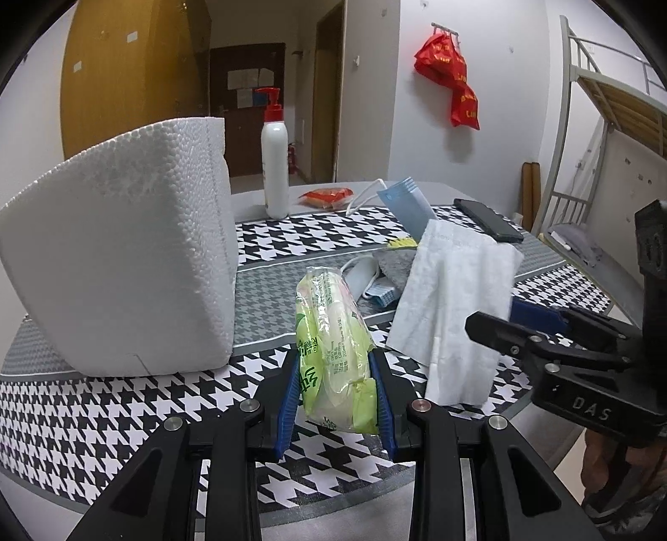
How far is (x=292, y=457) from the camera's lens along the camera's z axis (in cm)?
12.0

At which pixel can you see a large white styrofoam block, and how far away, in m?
(121, 257), 0.099 m

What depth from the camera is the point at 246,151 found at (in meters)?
3.33

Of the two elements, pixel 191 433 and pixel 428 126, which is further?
pixel 428 126

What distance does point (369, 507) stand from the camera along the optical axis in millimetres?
95

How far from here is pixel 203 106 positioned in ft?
7.86

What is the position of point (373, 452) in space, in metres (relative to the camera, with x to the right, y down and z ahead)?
(0.024, 0.106, 0.123)

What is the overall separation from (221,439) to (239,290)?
19.8cm

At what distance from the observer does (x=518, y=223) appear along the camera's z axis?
174.4cm

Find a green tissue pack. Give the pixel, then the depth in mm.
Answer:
[329,346], 105 mm

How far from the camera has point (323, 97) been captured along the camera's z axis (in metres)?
2.29

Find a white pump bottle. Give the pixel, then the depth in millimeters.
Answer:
[275,164], 331 millimeters

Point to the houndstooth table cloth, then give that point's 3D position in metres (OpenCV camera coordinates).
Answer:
(164,400), at (-0.121, 0.090, 0.139)

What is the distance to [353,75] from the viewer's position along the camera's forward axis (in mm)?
1467

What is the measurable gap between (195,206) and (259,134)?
150.12 inches

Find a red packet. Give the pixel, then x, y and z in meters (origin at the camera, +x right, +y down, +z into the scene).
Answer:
[328,195], at (-0.008, -0.122, 0.410)

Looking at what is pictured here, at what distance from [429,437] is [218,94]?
3.97 m

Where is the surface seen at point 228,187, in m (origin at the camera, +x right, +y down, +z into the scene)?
(-0.108, -0.087, 0.243)

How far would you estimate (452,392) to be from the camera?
15.3 cm

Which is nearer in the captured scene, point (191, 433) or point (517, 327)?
point (191, 433)

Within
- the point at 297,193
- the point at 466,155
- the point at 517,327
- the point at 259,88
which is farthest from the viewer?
the point at 259,88

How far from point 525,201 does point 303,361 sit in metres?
2.43
